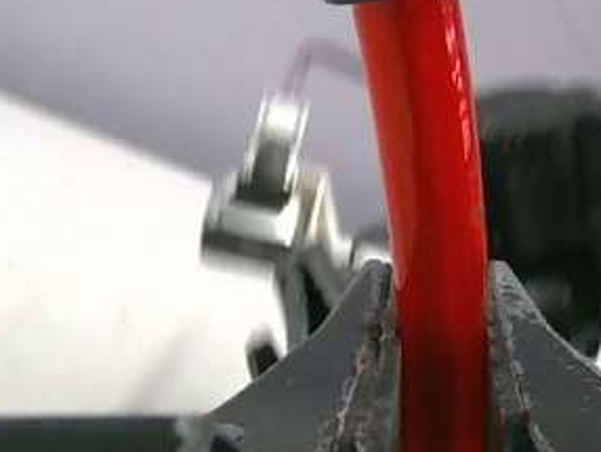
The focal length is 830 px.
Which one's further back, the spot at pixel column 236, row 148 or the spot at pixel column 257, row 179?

The spot at pixel column 236, row 148 is further.

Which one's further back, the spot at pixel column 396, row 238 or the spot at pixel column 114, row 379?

The spot at pixel column 114, row 379 is further.

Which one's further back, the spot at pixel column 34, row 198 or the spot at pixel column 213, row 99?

The spot at pixel column 213, row 99 is further.

